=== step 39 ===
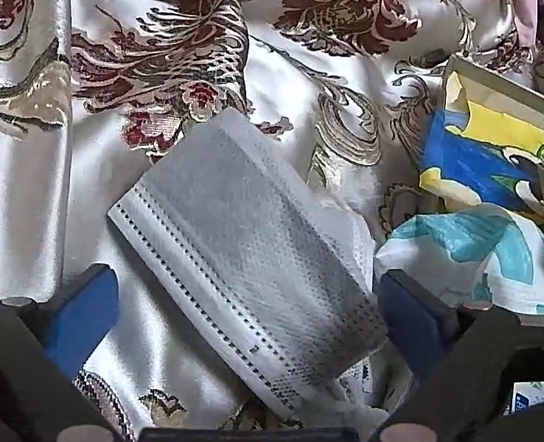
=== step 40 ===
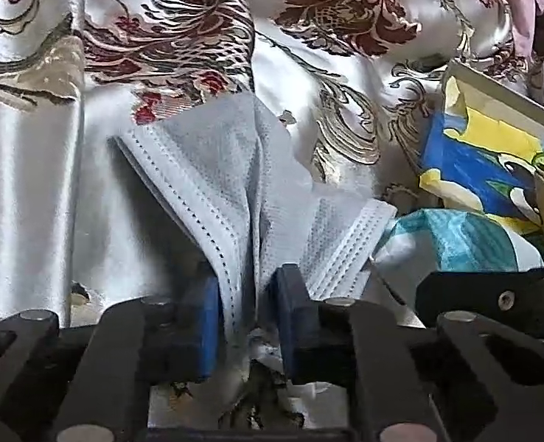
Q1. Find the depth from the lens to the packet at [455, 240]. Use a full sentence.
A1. In camera coordinates, the packet at [455, 240] has a depth of 7.1 inches.

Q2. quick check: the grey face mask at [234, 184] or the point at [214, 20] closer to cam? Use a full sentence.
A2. Looking at the grey face mask at [234, 184] and the point at [214, 20], what sits nearer the lens is the grey face mask at [234, 184].

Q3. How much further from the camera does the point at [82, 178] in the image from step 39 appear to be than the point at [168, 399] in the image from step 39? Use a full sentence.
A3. The point at [82, 178] in the image from step 39 is more remote from the camera than the point at [168, 399] in the image from step 39 by 0.9 inches.

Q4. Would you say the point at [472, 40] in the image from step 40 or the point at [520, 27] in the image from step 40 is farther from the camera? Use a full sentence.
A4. Comparing the point at [520, 27] in the image from step 40 and the point at [472, 40] in the image from step 40, the more distant object is the point at [520, 27] in the image from step 40.

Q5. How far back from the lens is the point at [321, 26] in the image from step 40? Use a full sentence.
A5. From where the picture was taken, the point at [321, 26] in the image from step 40 is about 18.1 inches away.

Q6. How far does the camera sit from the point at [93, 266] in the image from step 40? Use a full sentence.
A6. The photo places the point at [93, 266] in the image from step 40 at a depth of 5.5 inches.

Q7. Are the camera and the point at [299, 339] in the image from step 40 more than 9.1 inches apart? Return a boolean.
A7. False

